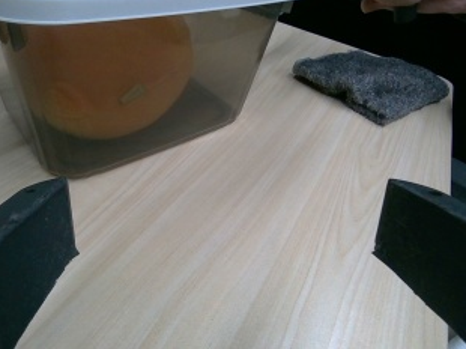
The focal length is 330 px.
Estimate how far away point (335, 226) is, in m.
0.243
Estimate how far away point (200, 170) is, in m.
0.269
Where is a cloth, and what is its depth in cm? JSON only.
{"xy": [375, 81], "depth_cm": 40.1}
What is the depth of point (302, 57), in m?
0.479
